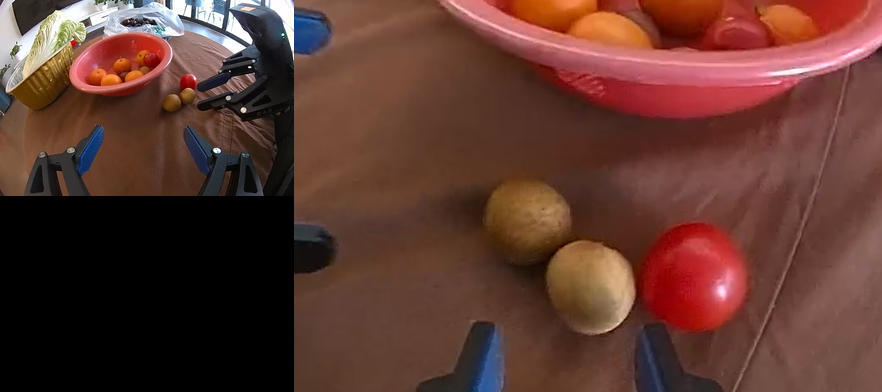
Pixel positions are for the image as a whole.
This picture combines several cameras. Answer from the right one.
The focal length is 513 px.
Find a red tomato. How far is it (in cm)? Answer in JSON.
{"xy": [692, 277], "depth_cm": 13.1}
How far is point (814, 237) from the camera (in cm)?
15.9
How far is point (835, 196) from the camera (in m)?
0.17
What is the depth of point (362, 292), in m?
0.16
